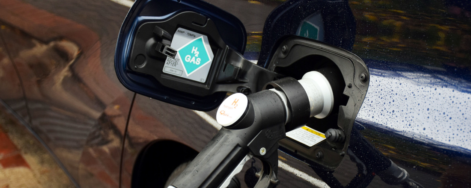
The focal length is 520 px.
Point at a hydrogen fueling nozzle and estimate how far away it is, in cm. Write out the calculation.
Location: (288, 98)
Endpoints: (217, 112), (332, 92)
Apparent size = sqrt((332 - 217)^2 + (112 - 92)^2) = 117 px
Actual size ≈ 16.2 cm
Distance from the camera = focal length * actual size / apparent size = 520 * 16.2 / 117 = 72.0 cm
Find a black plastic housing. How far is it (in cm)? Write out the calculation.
Location: (342, 87)
Endpoints: (315, 40), (335, 167)
Apparent size = sqrt((335 - 315)^2 + (167 - 40)^2) = 129 px
Actual size ≈ 18.6 cm
Distance from the camera = focal length * actual size / apparent size = 520 * 18.6 / 129 = 75.0 cm
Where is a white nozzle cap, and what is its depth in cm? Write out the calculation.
Location: (318, 93)
Endpoints: (311, 71), (325, 116)
Apparent size = sqrt((325 - 311)^2 + (116 - 71)^2) = 47 px
Actual size ≈ 6.7 cm
Distance from the camera = focal length * actual size / apparent size = 520 * 6.7 / 47 = 74.1 cm
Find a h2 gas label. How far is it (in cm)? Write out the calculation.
Location: (189, 56)
Endpoints: (188, 30), (191, 79)
Apparent size = sqrt((191 - 188)^2 + (79 - 30)^2) = 49 px
Actual size ≈ 8.1 cm
Distance from the camera = focal length * actual size / apparent size = 520 * 8.1 / 49 = 86.0 cm
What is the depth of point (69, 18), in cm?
104.5
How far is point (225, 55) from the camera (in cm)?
86.9
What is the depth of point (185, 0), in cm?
83.7
